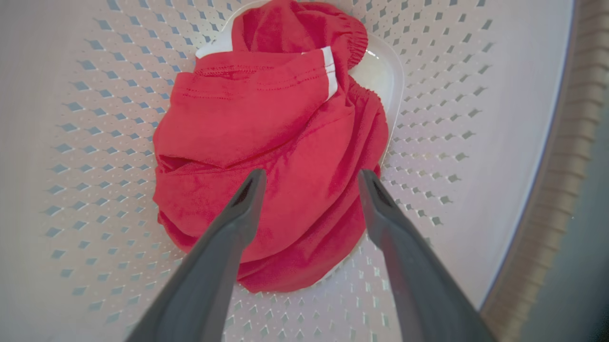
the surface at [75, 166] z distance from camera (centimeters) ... 13.8
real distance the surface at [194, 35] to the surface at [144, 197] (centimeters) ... 14.1
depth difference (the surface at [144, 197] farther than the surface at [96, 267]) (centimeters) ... 4.5
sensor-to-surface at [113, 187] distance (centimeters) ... 16.4
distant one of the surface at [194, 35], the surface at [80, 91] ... surface at [194, 35]
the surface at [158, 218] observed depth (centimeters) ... 19.3
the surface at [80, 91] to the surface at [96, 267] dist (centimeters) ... 11.2
